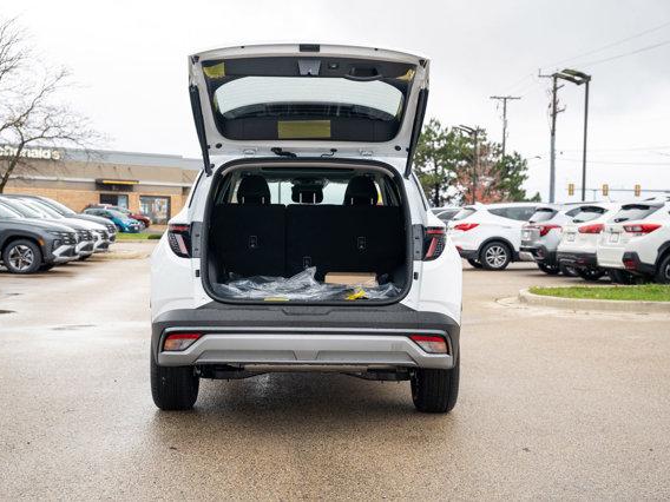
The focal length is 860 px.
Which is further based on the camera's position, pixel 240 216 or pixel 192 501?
pixel 240 216

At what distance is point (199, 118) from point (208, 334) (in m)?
1.44

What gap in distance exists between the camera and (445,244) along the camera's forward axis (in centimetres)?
536

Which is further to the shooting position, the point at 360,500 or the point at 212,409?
the point at 212,409

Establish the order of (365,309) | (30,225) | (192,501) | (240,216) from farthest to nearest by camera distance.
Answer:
(30,225) → (240,216) → (365,309) → (192,501)

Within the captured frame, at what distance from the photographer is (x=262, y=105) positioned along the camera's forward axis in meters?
5.65

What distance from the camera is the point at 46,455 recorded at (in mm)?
4663

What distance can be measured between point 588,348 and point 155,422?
480 cm

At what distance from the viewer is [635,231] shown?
1373cm

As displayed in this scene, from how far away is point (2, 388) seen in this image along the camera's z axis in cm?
643

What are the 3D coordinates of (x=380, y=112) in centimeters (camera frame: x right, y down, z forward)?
(30, -92, 576)

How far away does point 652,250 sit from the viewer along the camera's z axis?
45.0 ft

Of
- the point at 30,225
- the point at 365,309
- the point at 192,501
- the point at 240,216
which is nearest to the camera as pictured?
the point at 192,501

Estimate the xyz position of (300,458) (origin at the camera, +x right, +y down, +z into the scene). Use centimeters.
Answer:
(-19, 112, 465)

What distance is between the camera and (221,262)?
20.3 feet

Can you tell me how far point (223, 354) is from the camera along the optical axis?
4915 millimetres

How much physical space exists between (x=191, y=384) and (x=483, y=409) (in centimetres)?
197

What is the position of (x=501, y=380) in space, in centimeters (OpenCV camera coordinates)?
(133, 103, 692)

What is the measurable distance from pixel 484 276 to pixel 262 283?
518 inches

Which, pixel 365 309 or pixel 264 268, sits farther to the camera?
pixel 264 268

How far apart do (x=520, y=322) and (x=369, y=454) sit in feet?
20.6

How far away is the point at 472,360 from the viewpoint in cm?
787

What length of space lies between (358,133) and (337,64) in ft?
2.35
